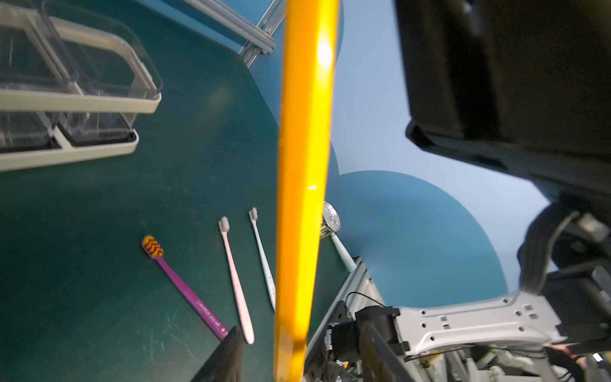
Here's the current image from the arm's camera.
<question>Is it the case that pixel column 329, row 362 lies farther from the camera than pixel column 390, row 159?
1. No
2. Yes</question>
<answer>1</answer>
<question>Okay, pixel column 221, row 278 versus pixel column 178, row 81: which one's closer to the camera?
1. pixel column 178, row 81
2. pixel column 221, row 278</question>
<answer>2</answer>
<question>Tell me which of pixel column 357, row 178 and pixel column 75, row 100 sits nearer to the lens.
1. pixel column 75, row 100
2. pixel column 357, row 178</question>
<answer>1</answer>
<question>Depth reading at pixel column 368, row 353?
1. 8.2 cm
2. 14.2 cm</question>
<answer>1</answer>
<question>Between pixel column 368, row 353 and pixel column 329, row 362, what's the distance?
1. 38.2 cm
2. 8.0 cm
3. 17.5 cm</question>
<answer>1</answer>
